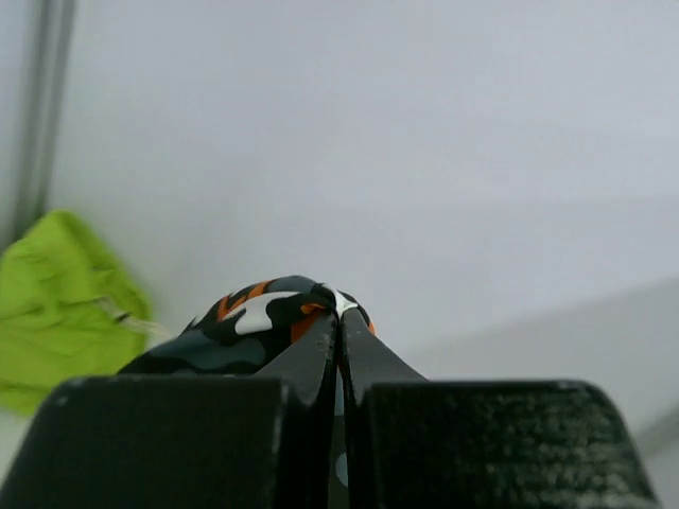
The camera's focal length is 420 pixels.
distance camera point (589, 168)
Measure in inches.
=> Depth: 22.6 in.
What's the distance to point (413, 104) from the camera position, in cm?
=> Looks like 53.2 cm.
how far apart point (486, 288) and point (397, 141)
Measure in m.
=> It comes to 0.284 m.
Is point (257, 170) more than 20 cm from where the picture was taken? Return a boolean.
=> true
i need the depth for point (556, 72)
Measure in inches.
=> Approximately 20.3 in.
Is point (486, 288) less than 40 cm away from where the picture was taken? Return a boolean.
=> false
